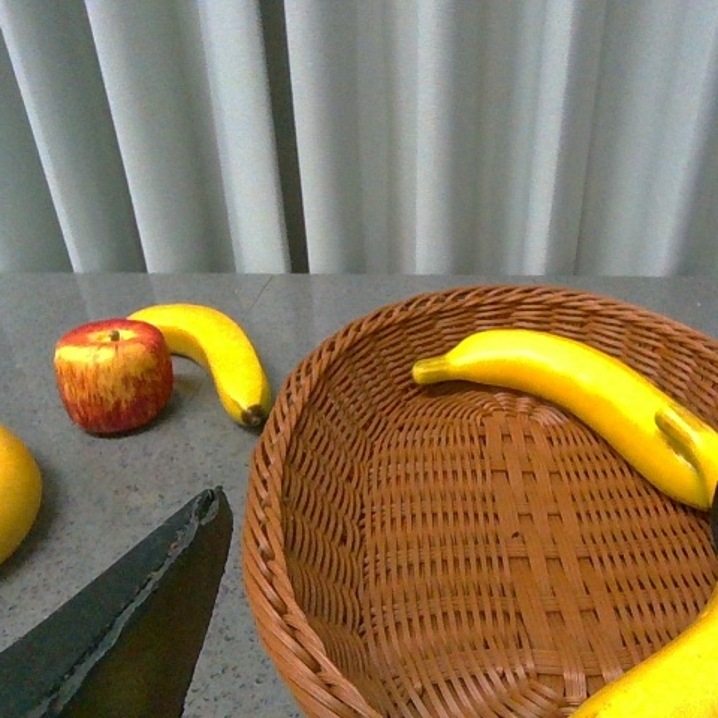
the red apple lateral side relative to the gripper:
Left
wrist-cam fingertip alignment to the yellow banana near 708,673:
Right: 8 cm, down: 10 cm
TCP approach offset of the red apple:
23 cm
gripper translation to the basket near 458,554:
Right: 2 cm, down: 15 cm, forward: 12 cm
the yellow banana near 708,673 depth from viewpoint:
18 cm
